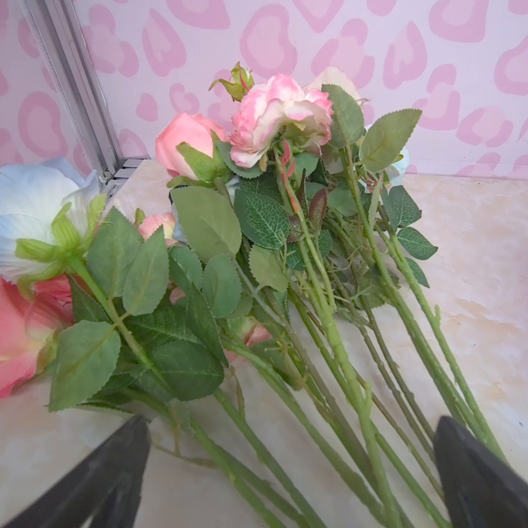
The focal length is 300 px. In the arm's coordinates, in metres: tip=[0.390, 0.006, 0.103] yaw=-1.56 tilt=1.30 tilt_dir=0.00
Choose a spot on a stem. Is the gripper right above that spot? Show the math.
Stem: pixel (262, 453)
Going straight down, the gripper lands at: (283, 498)
Offset right in the picture ≈ -0.012 m
Offset up in the picture ≈ 0.017 m
Picture right, in the arm's axes = (cos(yaw), sin(yaw)) = (cos(-1.56), sin(-1.56)) = (0.011, -1.000)
Picture up, in the arm's axes = (-sin(yaw), cos(yaw)) = (1.000, 0.011)
Move = offset right × picture right + offset up × picture up = -0.012 × (0.011, -1.000) + 0.017 × (1.000, 0.011) = (0.017, 0.012) m
Target = tip + move = (0.390, 0.006) + (0.017, 0.012) = (0.407, 0.018) m
Distance to move = √(0.017² + 0.012²) = 0.021 m
Lined up (within 0.02 m)? 0.021 ≥ 0.02, so no
